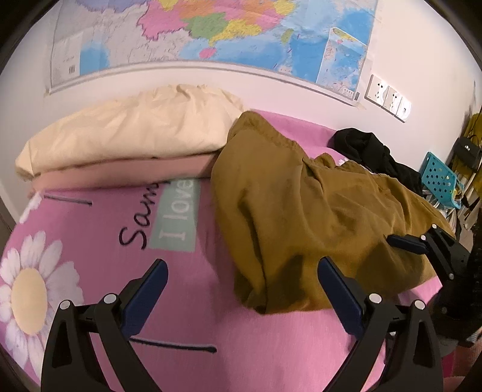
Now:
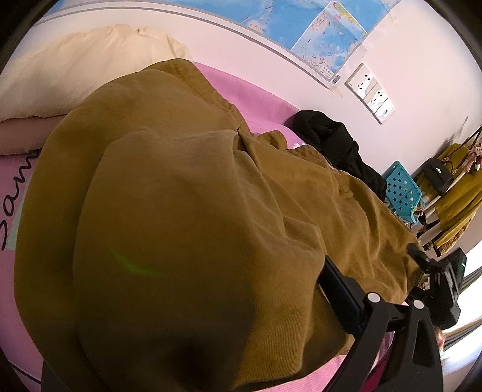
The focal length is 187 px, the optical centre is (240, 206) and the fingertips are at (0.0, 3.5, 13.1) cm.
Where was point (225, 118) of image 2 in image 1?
[291, 154]
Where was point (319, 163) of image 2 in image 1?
[360, 172]
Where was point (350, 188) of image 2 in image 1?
[387, 186]
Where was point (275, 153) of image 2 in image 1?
[331, 172]
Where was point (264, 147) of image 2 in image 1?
[322, 169]
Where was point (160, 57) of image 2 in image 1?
[231, 112]
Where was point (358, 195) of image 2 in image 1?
[394, 190]
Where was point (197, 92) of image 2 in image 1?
[268, 138]
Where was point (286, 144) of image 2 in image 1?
[334, 163]
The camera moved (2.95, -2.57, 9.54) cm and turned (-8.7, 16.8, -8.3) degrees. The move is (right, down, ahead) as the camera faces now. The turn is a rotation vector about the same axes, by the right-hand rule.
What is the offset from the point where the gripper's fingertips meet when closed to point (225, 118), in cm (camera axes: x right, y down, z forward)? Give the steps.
Match in image 1: (291, 154)
Lens distortion: too large to triangulate
Depth by eye ≈ 16.1 cm
Right of the camera ≈ -1.4 cm
Down from the camera ≈ -8.2 cm
From the fingertips = (right, down, depth) - fingertips = (-1.4, -8.2, 16.1) - (0.0, 3.5, 13.1) = (-1.4, -11.7, 3.0) cm
Is that point where the fingertips would close? no
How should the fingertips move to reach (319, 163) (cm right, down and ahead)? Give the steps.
Match in image 1: (360, 172)
Lens distortion: too large to triangulate
Depth by eye ≈ 22.6 cm
Right of the camera ≈ 10.4 cm
Down from the camera ≈ -5.6 cm
From the fingertips = (right, down, depth) - fingertips = (10.4, -5.6, 22.6) - (0.0, 3.5, 13.1) = (10.4, -9.1, 9.5) cm
Is that point where the fingertips would close? no
